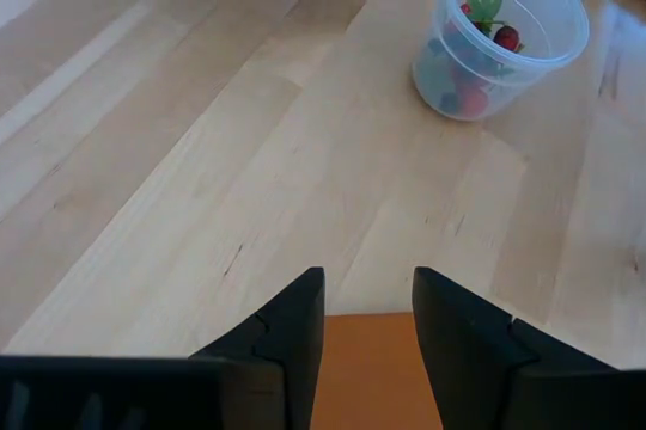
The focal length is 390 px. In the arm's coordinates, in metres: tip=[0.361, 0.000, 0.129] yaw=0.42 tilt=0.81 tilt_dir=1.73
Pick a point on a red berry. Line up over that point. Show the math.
Red berry: at (506, 36)
Spot straight below the gripper: (282, 342)
Gap right in the picture ≈ 0.147 m
Gap up in the picture ≈ 0.217 m
Picture right, in the arm's axes = (cos(yaw), sin(yaw)) = (cos(0.42), sin(0.42)) = (0.913, 0.408)
Picture up, in the arm's axes = (-sin(yaw), cos(yaw)) = (-0.408, 0.913)
Move = gap right × picture right + gap up × picture up = 0.147 × (0.913, 0.408) + 0.217 × (-0.408, 0.913) = (0.046, 0.258) m
Target = tip + move = (0.361, 0.000) + (0.046, 0.258) = (0.407, 0.258) m
Distance to move = √(0.046² + 0.258²) = 0.262 m
Lined up before the move (within 0.02 m)? 0.262 ≥ 0.02, so no
